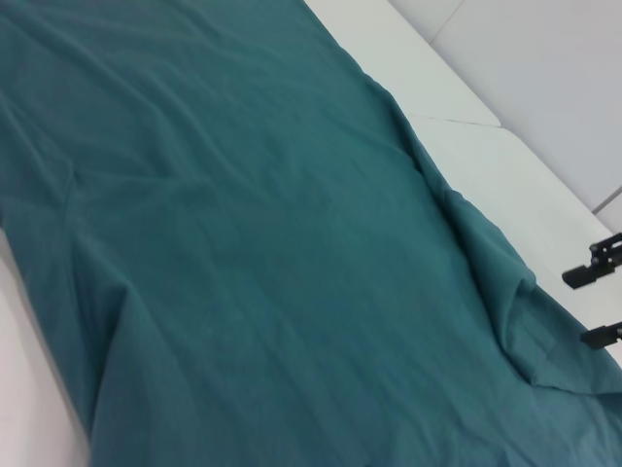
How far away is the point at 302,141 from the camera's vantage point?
1.631 ft

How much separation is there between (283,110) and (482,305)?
23.3 centimetres

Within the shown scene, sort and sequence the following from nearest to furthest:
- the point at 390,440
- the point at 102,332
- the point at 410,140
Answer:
1. the point at 102,332
2. the point at 390,440
3. the point at 410,140

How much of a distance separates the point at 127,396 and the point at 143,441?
0.020m

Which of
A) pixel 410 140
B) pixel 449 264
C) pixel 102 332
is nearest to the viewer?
pixel 102 332

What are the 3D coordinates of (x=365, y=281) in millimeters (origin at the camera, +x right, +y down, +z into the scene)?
(42, 31, 405)

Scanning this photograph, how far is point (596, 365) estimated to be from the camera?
0.484m

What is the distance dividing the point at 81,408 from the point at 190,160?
0.636 feet

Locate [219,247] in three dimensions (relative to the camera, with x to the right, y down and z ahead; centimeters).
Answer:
(-5.0, 0.6, 34.6)

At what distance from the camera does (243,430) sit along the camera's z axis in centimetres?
26.8

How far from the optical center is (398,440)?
1.047 feet

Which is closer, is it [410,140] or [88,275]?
[88,275]

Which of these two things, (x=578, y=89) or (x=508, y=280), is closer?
(x=508, y=280)

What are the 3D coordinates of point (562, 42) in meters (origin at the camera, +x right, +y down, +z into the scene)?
(0.362, -0.274, 0.841)

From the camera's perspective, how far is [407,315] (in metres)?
0.404

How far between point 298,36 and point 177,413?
0.506 meters

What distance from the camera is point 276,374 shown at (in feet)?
0.994

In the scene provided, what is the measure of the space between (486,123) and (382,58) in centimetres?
18.3

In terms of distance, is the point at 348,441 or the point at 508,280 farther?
the point at 508,280

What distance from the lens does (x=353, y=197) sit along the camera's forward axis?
47.8cm

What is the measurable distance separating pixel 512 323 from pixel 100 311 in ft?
1.096

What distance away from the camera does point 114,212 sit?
0.318 meters

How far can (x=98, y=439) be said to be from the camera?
0.750ft
